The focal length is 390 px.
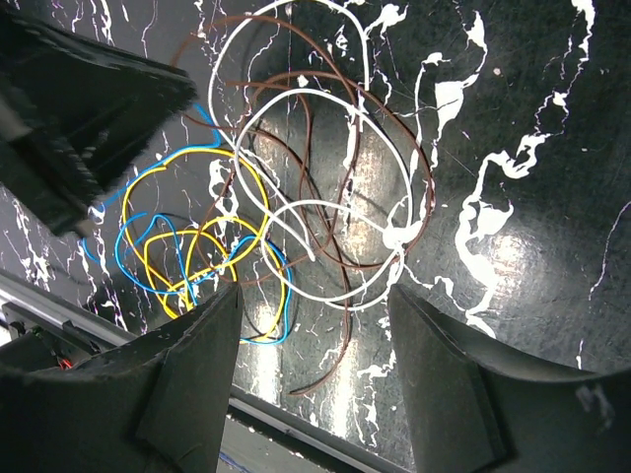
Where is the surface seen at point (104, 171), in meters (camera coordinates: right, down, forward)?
(-0.093, -0.030, 0.165)

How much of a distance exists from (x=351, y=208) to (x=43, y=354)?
459mm

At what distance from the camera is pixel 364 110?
0.202 m

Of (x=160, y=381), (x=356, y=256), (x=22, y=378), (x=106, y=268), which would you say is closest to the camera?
(x=22, y=378)

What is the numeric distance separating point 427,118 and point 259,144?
10.4cm

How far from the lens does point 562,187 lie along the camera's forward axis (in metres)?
0.172

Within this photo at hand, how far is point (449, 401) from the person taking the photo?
0.081 m

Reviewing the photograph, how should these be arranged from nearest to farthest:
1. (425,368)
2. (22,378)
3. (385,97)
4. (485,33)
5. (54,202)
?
1. (22,378)
2. (425,368)
3. (54,202)
4. (485,33)
5. (385,97)

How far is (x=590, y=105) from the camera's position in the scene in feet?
0.515

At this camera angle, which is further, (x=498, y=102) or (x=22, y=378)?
(x=498, y=102)

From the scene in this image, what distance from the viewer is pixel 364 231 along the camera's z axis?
0.227 m

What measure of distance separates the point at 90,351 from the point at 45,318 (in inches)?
3.79

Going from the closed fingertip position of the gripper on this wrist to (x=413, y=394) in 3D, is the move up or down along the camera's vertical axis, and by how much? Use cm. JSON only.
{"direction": "down", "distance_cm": 2.5}

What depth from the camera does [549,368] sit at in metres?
0.069

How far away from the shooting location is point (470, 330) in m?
0.095

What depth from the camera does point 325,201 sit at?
23.0 centimetres

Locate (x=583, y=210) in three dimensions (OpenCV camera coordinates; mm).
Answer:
(118, -14, 171)

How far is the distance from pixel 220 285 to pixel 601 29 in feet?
0.889

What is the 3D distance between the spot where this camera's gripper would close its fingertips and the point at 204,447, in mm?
67

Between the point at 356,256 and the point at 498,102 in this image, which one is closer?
the point at 498,102

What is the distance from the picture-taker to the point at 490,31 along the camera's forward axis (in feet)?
0.538

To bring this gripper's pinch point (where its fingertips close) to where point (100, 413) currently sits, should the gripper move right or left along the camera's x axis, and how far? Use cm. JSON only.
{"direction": "left", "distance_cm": 2.8}

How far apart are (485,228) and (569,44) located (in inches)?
3.33

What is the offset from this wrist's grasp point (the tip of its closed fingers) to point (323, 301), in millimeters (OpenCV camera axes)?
(5, 21, 111)

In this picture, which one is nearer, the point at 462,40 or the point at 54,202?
the point at 54,202

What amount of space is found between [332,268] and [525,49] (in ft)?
0.500

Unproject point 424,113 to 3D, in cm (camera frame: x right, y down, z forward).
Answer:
(5.1, -6.2, 18.9)
